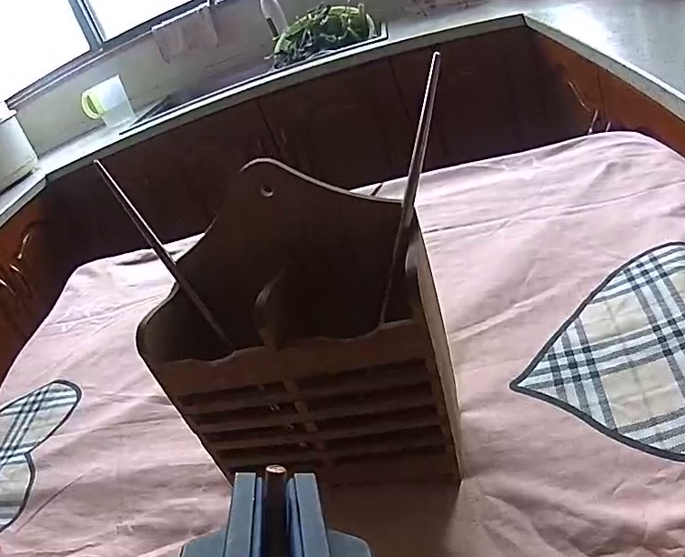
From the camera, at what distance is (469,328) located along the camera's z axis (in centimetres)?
39.6

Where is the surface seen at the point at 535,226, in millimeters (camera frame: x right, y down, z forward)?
(174, -49, 482)

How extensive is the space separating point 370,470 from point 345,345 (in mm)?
90

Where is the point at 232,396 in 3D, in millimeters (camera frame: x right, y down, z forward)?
(-55, 59, 274)

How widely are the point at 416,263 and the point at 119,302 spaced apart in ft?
1.57

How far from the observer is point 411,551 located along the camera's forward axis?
25.9 centimetres

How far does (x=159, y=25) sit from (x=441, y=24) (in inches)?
38.89

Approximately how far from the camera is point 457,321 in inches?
15.99

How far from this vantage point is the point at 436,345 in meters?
0.26

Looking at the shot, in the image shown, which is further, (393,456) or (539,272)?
(539,272)

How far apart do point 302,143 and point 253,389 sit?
119.4cm

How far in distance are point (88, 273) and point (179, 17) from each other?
4.333 feet

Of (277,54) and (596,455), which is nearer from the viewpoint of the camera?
(596,455)

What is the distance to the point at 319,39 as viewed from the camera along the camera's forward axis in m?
1.43

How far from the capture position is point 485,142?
133.0 centimetres

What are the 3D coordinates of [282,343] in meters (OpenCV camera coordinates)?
(-0.027, 0.030, 0.255)

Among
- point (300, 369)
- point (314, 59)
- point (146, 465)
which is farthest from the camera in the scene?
point (314, 59)

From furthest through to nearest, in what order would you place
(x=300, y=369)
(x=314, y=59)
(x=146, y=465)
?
(x=314, y=59) > (x=146, y=465) > (x=300, y=369)

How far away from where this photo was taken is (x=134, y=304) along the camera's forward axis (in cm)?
59.8

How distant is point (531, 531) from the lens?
0.25 metres

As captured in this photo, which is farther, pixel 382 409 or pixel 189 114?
pixel 189 114

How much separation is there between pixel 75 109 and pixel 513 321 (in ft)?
6.50

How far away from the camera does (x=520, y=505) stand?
0.26 metres
